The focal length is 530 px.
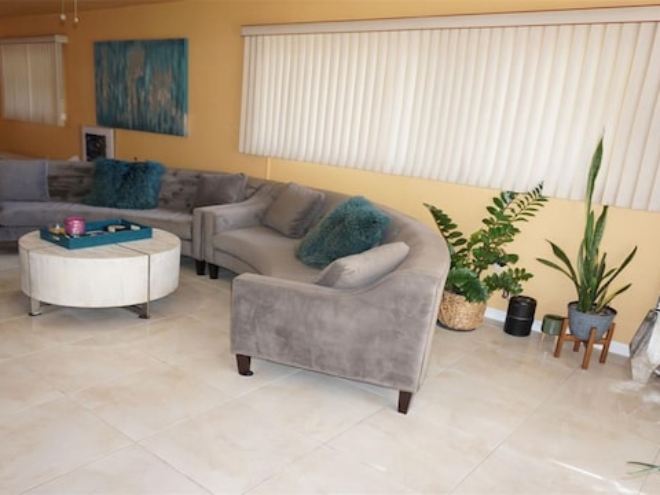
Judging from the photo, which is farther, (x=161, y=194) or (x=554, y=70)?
(x=161, y=194)

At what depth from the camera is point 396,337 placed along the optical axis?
2.56 metres

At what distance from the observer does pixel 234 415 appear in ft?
8.30

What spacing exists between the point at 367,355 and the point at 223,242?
210 centimetres

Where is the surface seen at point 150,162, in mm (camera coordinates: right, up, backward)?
(-1763, 831, -5194)

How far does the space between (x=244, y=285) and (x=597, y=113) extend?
257 cm

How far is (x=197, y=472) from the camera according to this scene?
6.95 feet

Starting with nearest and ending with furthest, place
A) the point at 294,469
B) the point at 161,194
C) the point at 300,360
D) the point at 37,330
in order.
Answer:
the point at 294,469, the point at 300,360, the point at 37,330, the point at 161,194

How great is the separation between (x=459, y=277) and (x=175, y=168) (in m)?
3.45

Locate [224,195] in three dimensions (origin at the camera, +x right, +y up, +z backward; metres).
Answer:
(-0.98, 0.48, -4.94)

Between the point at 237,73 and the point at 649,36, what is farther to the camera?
the point at 237,73

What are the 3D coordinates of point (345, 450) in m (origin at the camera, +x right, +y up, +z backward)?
(0.07, -0.89, -2.35)

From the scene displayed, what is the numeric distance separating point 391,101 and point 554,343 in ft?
7.34

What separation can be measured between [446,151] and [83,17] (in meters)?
5.30

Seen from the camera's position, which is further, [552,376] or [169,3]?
[169,3]

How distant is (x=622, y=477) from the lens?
2.35 m

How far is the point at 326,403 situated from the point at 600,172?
7.88 ft

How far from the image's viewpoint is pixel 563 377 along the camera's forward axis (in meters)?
3.28

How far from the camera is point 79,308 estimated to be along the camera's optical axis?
12.1 ft

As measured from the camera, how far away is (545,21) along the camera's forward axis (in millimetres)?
3570

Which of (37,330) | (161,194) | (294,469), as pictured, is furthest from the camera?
(161,194)

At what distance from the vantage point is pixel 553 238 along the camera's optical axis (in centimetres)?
387

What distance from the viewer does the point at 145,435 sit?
2.32m
